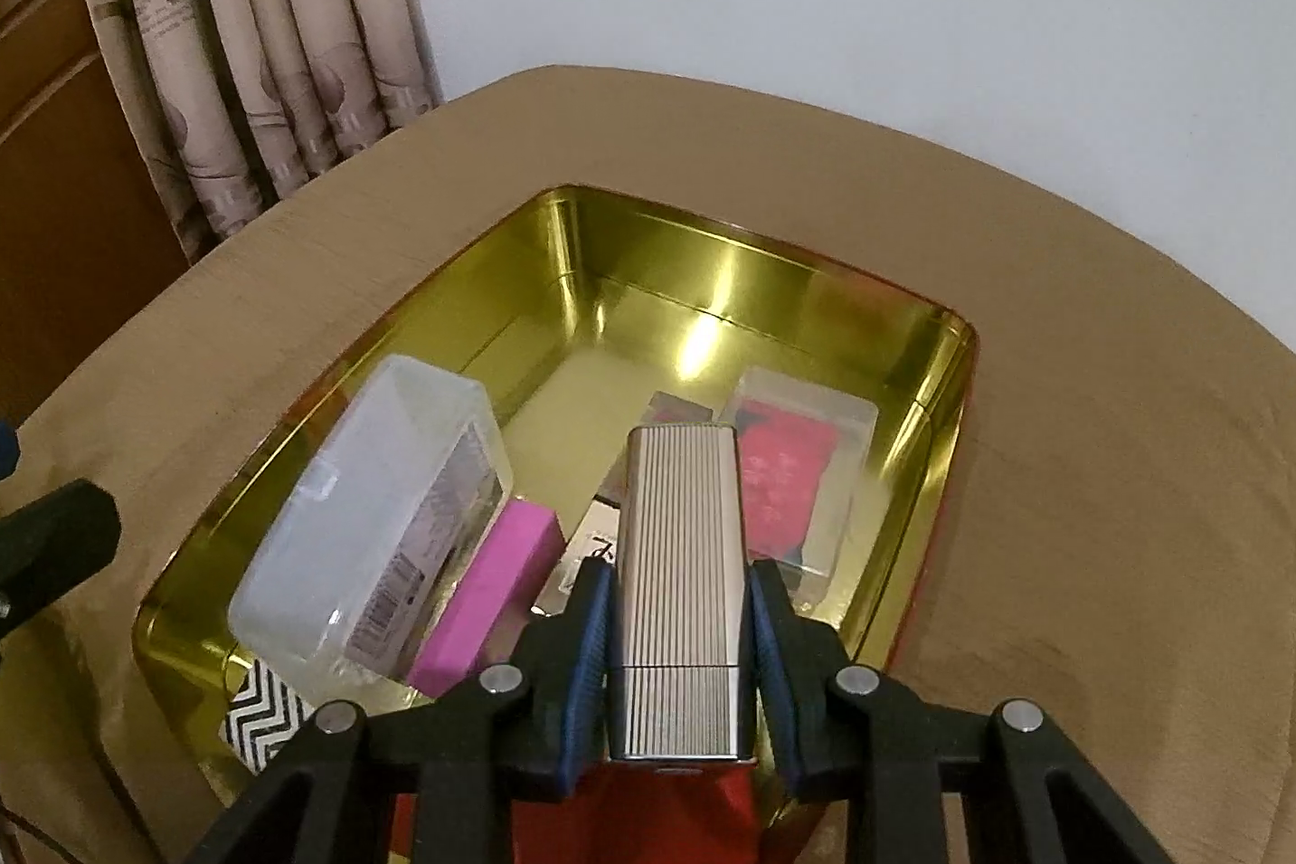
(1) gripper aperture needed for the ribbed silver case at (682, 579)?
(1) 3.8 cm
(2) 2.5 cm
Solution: 2
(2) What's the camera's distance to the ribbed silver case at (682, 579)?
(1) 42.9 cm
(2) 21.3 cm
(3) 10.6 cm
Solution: 3
